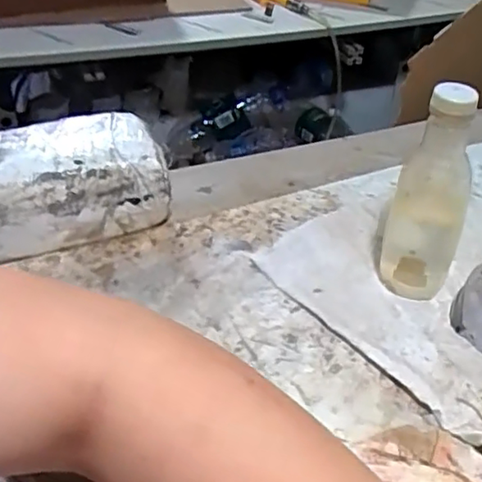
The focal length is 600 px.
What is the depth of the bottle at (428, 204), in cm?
59.0
